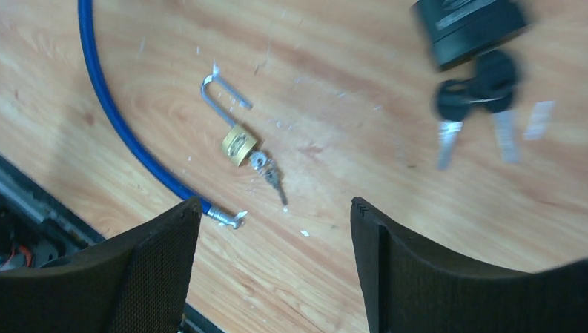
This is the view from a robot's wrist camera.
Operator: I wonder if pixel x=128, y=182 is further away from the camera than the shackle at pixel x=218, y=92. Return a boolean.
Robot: True
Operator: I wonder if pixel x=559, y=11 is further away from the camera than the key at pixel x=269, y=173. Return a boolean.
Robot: False
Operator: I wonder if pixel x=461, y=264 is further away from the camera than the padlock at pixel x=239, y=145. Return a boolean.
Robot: False
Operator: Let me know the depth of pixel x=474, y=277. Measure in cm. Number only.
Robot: 5.7
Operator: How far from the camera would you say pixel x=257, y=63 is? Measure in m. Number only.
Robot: 0.272
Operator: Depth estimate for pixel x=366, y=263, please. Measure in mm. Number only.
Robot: 122
